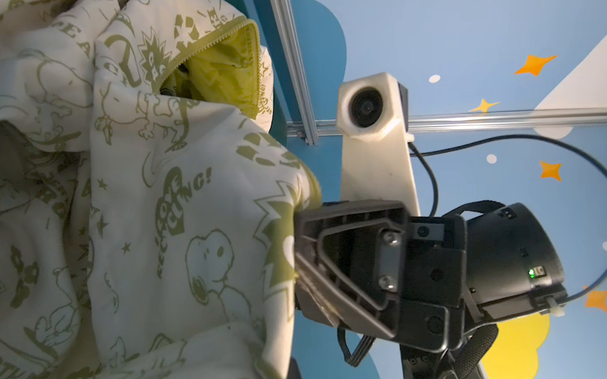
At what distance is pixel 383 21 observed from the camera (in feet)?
1.963

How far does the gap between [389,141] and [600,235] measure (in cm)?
84.5

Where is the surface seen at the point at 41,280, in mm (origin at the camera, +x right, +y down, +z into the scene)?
(-162, 52, 159)

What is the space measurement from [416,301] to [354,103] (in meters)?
0.105

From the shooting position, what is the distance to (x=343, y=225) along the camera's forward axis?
0.124 meters

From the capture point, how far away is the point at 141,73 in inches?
7.93

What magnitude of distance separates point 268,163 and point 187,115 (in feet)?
0.169

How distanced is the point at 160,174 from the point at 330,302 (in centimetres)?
9.6

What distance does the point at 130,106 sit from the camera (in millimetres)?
139

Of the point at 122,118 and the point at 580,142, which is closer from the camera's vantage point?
the point at 122,118

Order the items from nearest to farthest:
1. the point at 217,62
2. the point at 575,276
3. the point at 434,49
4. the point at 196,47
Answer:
1. the point at 196,47
2. the point at 217,62
3. the point at 434,49
4. the point at 575,276

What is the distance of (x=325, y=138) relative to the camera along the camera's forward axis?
2.954 feet

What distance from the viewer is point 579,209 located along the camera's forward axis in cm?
74.6

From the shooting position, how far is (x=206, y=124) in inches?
5.32

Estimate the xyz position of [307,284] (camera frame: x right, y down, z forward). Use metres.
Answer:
(0.001, 0.038, 0.119)

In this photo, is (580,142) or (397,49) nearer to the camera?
(397,49)

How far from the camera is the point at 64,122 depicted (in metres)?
0.143
